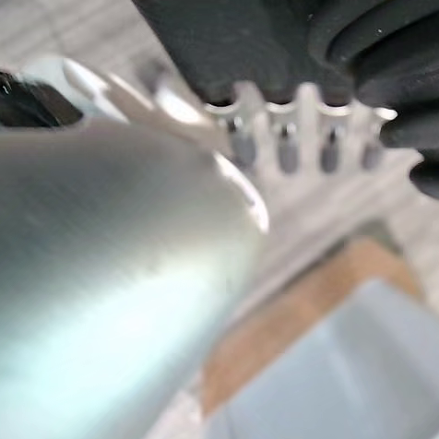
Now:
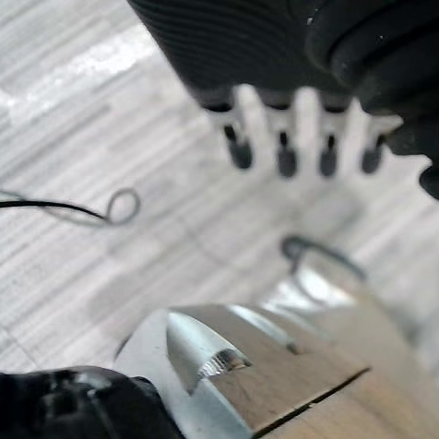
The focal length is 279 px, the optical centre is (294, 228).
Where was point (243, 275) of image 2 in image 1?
hidden
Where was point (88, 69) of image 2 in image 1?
out of view
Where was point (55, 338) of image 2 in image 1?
out of view
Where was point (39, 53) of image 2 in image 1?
out of view
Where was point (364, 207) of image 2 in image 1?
hidden
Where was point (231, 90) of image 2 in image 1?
on the gripper
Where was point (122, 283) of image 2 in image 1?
hidden
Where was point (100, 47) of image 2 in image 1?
out of view
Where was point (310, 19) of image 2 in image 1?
on the gripper
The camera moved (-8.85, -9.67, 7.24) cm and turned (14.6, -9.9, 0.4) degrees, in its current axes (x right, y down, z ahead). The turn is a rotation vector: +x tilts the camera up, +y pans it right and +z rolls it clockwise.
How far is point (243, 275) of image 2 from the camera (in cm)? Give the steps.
Match in image 1: hidden, so can't triangulate
Depth ≈ 52.1 cm
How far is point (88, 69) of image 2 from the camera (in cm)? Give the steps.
Match in image 1: out of view, so can't triangulate
Depth ≈ 48.5 cm
